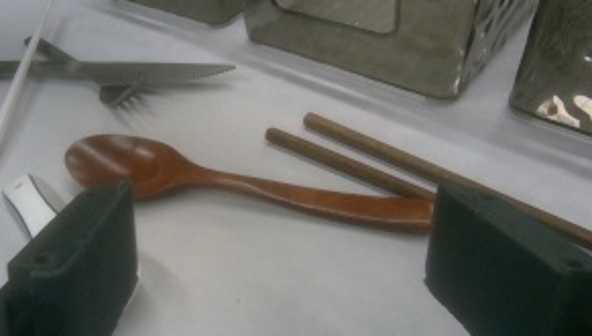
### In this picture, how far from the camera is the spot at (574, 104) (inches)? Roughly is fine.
8 inches

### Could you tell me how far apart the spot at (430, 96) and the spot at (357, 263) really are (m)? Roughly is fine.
0.11 meters

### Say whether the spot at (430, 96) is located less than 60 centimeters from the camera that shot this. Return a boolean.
true

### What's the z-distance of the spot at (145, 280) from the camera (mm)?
185 millimeters

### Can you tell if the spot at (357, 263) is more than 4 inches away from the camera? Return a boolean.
true

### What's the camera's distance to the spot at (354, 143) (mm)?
229 millimeters

